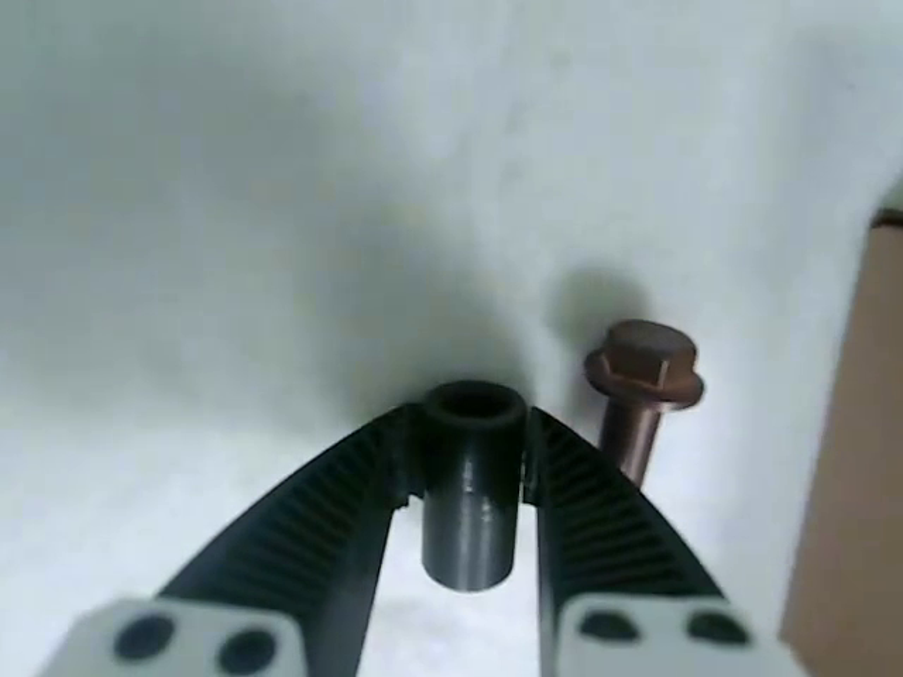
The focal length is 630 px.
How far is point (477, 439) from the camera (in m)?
0.12
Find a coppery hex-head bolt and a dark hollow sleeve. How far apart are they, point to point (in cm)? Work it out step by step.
Coppery hex-head bolt: pixel (645, 388), depth ≈ 12.0 cm
Dark hollow sleeve: pixel (473, 509), depth ≈ 12.8 cm
Offset in the image plane ≈ 4.1 cm
Depth offset = 12.8 - 12.0 = 0.8 cm
Straight-line distance = sqrt(offset in the image plane^2 + depth offset^2) = sqrt(4.1^2 + 0.8^2) = 4.2 cm
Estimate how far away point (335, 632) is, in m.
0.09
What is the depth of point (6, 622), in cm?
15.0
